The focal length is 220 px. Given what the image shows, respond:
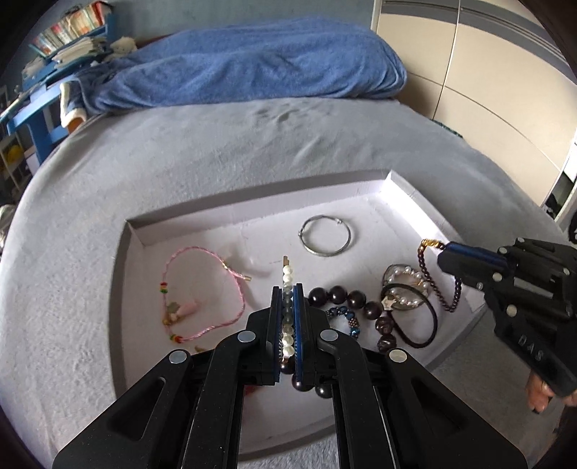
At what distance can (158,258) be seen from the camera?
0.576 feet

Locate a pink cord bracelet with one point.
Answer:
[202,289]

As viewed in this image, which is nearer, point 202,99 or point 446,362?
point 446,362

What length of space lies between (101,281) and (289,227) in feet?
0.642

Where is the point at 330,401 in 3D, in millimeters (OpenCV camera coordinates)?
(27, 105, 113)

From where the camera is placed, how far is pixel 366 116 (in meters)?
0.545

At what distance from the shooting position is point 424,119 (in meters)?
0.649

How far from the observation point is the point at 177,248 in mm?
184

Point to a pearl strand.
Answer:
[287, 274]

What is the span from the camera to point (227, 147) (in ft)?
1.077

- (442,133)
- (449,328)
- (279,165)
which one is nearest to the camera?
(449,328)

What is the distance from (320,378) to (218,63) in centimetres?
84.0

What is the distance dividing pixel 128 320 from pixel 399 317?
20.5cm

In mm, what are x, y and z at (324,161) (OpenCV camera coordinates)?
(55, -118, 322)

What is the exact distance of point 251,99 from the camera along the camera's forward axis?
0.638m

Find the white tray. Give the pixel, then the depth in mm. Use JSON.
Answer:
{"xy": [404, 191], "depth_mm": 230}

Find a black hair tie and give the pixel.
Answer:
[418,318]

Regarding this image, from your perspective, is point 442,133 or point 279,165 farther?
point 442,133

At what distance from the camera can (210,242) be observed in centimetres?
19.3

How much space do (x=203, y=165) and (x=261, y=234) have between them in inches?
6.52

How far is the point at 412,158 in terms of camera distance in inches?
14.65
